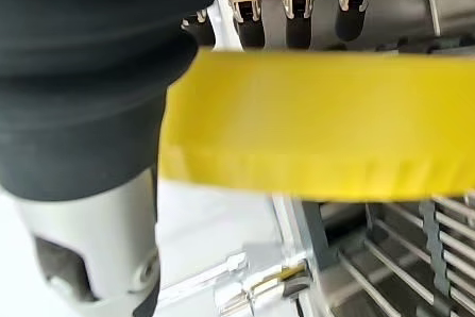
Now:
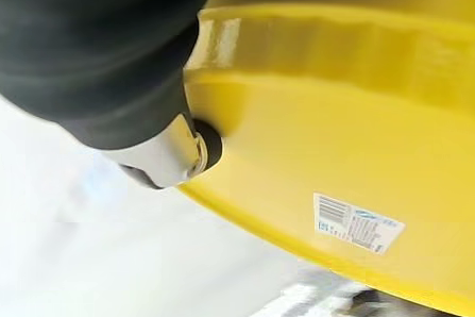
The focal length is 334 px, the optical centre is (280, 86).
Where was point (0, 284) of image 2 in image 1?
out of view
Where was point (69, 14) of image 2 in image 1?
on the gripper
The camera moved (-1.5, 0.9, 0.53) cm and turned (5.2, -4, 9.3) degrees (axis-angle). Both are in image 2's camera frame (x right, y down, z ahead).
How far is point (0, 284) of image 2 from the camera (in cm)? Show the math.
Match in image 1: out of view, so can't triangulate
Depth ≈ 42.7 cm
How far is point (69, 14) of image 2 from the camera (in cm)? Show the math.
Match in image 1: it moves with the camera, so can't triangulate
Depth ≈ 4.6 cm
